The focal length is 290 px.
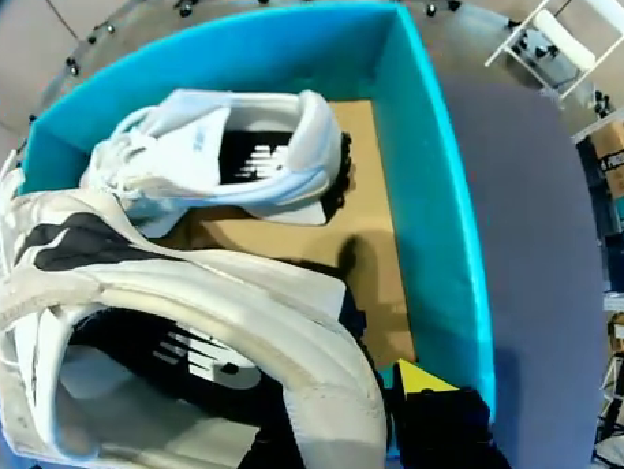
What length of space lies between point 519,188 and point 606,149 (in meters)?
0.97

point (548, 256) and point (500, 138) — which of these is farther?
point (500, 138)

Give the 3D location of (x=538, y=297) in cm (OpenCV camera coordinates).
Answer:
(26.3, 7.2, 25.6)

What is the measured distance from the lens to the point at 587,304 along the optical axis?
9.73 inches

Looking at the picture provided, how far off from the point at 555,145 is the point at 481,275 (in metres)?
0.33

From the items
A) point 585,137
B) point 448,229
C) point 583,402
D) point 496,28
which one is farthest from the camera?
point 496,28

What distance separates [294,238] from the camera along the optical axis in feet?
0.91

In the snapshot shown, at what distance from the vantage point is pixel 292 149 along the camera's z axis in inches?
6.67

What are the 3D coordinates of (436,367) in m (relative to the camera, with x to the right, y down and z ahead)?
(0.097, 0.107, 0.198)

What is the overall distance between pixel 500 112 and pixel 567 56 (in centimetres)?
120.5

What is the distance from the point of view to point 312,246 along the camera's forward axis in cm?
27.4

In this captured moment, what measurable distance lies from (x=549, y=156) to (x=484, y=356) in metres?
0.33

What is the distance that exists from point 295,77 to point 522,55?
1.84m

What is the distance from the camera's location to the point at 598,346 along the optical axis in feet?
0.77

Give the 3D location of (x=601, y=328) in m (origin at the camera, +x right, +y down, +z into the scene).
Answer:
(0.411, 0.133, 0.239)

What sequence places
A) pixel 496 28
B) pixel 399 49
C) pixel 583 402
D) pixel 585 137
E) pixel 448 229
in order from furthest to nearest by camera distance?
1. pixel 496 28
2. pixel 585 137
3. pixel 583 402
4. pixel 399 49
5. pixel 448 229

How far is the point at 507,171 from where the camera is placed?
0.28 meters

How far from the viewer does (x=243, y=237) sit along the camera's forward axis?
27.9 centimetres

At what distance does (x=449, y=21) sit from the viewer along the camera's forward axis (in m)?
1.24

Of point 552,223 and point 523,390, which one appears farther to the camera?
point 552,223

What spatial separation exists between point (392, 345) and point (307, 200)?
158mm

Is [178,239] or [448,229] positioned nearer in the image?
[448,229]

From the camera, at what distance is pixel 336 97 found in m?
0.28
